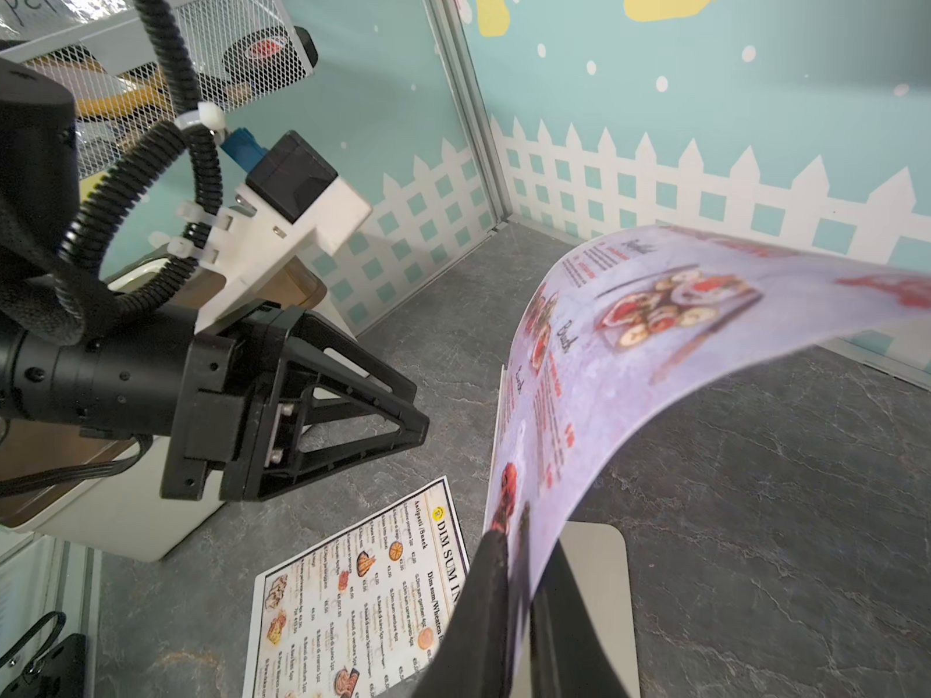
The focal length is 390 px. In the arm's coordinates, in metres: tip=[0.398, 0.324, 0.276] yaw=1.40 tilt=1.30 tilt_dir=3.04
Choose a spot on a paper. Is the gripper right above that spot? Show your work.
Paper: pixel (354, 606)
Spot straight below the gripper: (520, 561)
Error right in the picture: about -0.216 m
Error up in the picture: about 0.070 m (as if seen from straight overhead; perspective puts the point's pixel below the landing spot)
Picture right, in the arm's axes = (cos(yaw), sin(yaw)) = (cos(1.40), sin(1.40)) = (0.170, 0.985)
Picture up, in the arm's axes = (-sin(yaw), cos(yaw)) = (-0.985, 0.170)
Move = error right * picture right + error up * picture up = -0.216 * (0.170, 0.985) + 0.070 * (-0.985, 0.170) = (-0.106, -0.201) m
Goal = tip + move = (0.398, 0.324) + (-0.106, -0.201) = (0.292, 0.123) m
Length of the move = sqrt((-0.106)^2 + (-0.201)^2) = 0.227 m
Lined up (within 0.02 m)? 0.227 >= 0.02, so no
